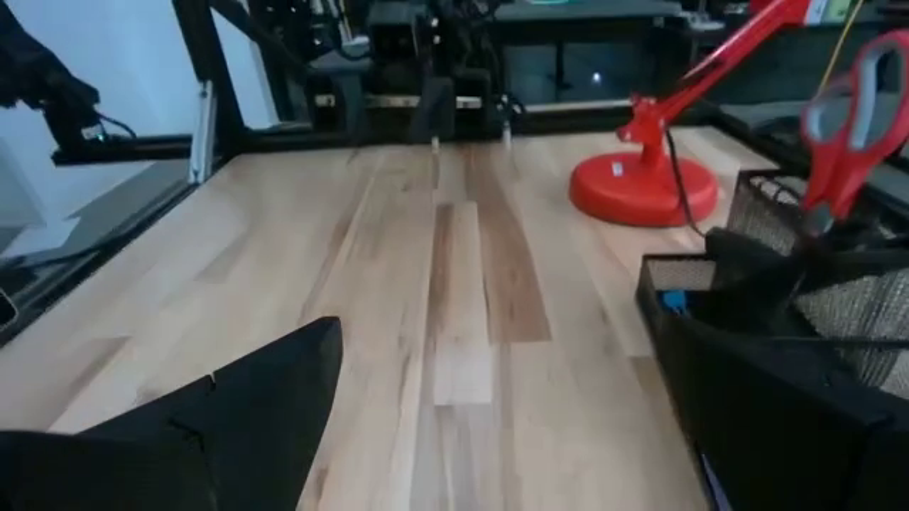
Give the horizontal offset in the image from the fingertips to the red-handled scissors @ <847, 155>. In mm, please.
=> Looks like 204 millimetres right.
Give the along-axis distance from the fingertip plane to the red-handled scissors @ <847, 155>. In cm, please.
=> About 16.4 centimetres.
